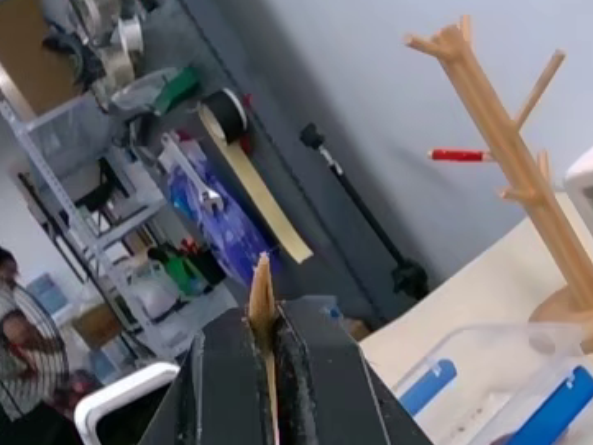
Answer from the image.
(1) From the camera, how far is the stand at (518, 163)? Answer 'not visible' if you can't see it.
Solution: approx. 0.604 m
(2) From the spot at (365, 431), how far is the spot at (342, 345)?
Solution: approx. 0.015 m
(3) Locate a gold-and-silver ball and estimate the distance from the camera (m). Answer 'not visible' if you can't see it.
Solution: not visible
